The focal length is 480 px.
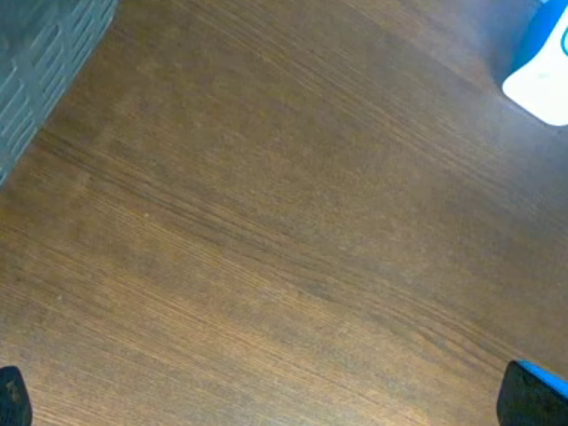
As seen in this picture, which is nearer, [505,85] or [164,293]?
[164,293]

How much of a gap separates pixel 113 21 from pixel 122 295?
23.2cm

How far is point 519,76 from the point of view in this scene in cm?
49.7

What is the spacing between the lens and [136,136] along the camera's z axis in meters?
0.397

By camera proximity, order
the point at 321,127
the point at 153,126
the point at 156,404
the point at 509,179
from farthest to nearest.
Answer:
the point at 509,179, the point at 321,127, the point at 153,126, the point at 156,404

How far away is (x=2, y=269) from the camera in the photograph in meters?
0.349

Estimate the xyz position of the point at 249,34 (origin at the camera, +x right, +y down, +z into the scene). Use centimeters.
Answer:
(-3.2, -16.4, 44.5)

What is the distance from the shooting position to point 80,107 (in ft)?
1.268

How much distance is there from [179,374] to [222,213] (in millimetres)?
136

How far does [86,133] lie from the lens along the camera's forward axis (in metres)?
0.384

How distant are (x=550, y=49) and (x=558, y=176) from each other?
0.457 ft

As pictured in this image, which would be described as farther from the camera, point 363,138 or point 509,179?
point 509,179

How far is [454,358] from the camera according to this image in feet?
1.494

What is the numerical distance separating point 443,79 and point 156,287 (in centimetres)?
35.5

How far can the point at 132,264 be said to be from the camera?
379mm

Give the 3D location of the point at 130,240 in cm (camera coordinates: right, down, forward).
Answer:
(-12.3, 2.2, 38.2)

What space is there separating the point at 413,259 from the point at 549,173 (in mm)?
200

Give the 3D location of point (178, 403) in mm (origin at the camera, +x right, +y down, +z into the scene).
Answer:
(-84, 150, 373)

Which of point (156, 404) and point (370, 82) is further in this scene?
point (370, 82)

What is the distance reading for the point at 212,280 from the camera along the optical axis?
0.397 metres

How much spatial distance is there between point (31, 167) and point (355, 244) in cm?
28.0

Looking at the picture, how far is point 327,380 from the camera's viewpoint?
1.357 ft

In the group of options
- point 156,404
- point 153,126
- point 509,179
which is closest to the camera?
point 156,404
